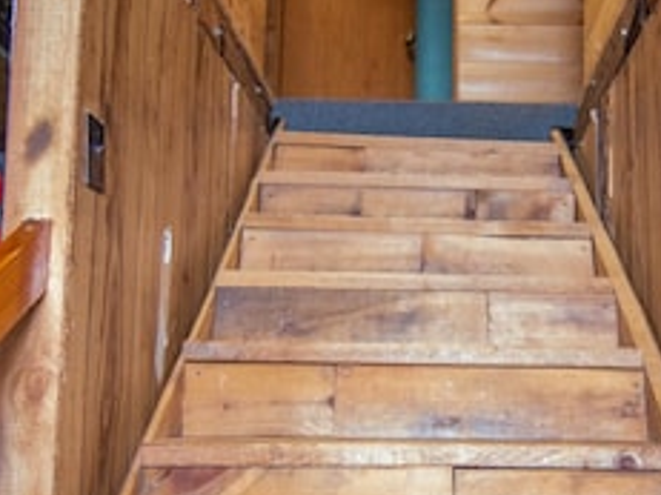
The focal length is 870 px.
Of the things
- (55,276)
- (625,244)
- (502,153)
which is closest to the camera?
(55,276)

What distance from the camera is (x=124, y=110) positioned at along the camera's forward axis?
1629 millimetres

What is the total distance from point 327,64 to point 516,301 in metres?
3.03

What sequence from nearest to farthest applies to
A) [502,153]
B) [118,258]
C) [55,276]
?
[55,276]
[118,258]
[502,153]

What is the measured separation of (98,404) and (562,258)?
130cm

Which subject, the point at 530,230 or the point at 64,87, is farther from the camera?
the point at 530,230

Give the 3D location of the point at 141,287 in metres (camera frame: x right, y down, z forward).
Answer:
(-0.35, 0.08, 1.72)

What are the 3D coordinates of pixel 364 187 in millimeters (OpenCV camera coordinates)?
(116, -173, 2665)

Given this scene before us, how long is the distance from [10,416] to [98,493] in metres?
0.23

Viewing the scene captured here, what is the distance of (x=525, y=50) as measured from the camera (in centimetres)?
415

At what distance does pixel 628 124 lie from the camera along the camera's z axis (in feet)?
7.28

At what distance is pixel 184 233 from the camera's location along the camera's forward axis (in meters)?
2.03

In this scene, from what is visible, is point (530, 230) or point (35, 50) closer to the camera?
point (35, 50)

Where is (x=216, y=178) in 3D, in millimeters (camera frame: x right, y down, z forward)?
(-282, -168, 2348)

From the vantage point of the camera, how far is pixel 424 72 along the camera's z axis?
217 inches

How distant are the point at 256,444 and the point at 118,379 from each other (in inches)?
10.5

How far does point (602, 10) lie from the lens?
2.75 metres

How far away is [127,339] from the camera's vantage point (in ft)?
5.34

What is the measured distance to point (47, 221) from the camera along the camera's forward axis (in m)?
1.37

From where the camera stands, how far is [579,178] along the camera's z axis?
271cm

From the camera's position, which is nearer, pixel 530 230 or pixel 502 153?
pixel 530 230

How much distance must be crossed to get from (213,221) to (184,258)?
295mm

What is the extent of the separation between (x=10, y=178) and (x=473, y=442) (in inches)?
33.9
